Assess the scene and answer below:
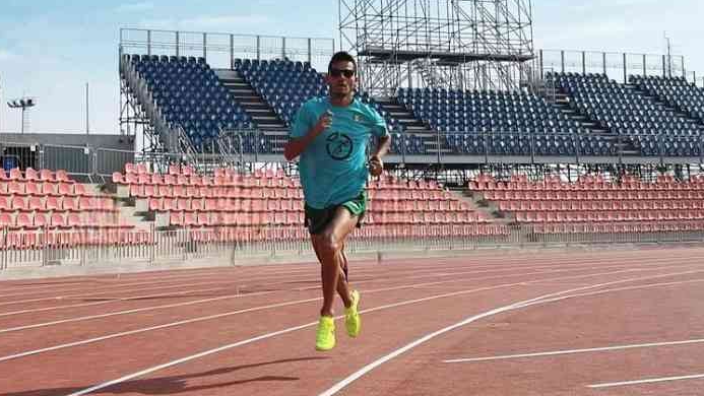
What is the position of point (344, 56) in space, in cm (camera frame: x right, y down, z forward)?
(-5, -94, 630)

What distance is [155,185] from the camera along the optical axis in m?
25.6

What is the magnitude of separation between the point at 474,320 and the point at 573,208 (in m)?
26.4

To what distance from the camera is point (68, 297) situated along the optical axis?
1301 cm

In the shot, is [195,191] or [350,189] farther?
[195,191]

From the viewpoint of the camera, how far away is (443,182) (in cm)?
3716

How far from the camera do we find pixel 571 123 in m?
46.2

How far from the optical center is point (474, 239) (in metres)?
29.8

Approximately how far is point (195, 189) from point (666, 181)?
820 inches

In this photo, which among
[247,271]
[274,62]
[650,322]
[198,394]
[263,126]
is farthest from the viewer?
[274,62]

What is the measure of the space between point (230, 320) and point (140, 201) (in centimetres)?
1634

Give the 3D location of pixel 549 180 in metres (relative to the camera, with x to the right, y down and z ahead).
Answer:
(7.69, -0.71, 37.87)

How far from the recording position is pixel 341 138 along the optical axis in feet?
20.7

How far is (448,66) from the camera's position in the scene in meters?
51.3

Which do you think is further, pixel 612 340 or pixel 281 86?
pixel 281 86

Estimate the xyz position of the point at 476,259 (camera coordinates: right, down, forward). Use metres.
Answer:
(3.36, 1.65, 26.06)

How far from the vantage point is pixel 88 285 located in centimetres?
1603

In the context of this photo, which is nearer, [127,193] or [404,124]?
[127,193]

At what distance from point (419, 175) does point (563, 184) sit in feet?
21.5

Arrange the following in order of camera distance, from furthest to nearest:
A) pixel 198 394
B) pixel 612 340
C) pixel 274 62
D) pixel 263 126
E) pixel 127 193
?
pixel 274 62 → pixel 263 126 → pixel 127 193 → pixel 612 340 → pixel 198 394

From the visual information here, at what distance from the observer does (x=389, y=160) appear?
38.4 metres

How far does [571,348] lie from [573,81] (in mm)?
48008

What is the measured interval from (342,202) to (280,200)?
22.0 m
